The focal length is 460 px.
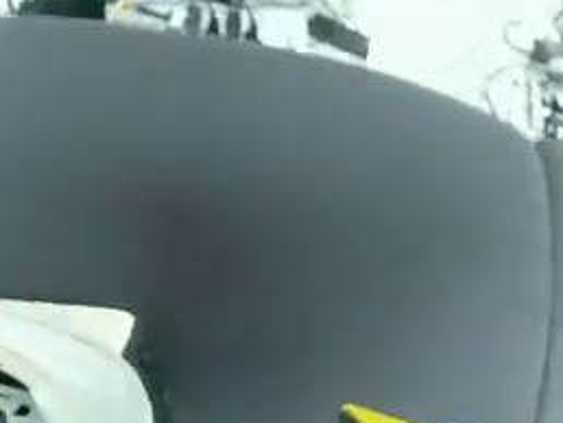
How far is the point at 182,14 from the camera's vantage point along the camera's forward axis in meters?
0.90

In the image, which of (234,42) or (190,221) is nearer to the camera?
(190,221)

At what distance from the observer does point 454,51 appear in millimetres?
1292

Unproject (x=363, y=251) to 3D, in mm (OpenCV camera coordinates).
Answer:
(43, 20, 238)

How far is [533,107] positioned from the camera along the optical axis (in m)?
1.33

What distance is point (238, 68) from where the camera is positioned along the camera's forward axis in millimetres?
238

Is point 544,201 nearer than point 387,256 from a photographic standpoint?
No

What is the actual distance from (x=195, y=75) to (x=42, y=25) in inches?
3.57

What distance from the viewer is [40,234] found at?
19.5 cm

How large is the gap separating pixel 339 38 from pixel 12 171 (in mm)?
1049

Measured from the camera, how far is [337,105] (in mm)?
250

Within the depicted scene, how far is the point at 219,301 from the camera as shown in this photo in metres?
0.21

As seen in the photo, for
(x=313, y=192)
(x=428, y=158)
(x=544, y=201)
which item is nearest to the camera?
(x=313, y=192)

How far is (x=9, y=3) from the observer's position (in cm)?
83.0

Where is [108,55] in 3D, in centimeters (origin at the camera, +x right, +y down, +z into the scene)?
(-8.7, -8.4, 22.0)

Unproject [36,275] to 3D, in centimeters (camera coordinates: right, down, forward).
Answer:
(-11.3, 3.0, 19.1)

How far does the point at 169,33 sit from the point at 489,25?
1.49m

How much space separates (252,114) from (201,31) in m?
0.75

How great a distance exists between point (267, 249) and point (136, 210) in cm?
6.6

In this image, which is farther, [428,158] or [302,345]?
[428,158]

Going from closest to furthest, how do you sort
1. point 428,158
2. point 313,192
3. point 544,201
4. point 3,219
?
point 3,219 < point 313,192 < point 428,158 < point 544,201

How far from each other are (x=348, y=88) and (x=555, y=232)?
0.18 m

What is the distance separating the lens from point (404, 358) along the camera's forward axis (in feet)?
0.77
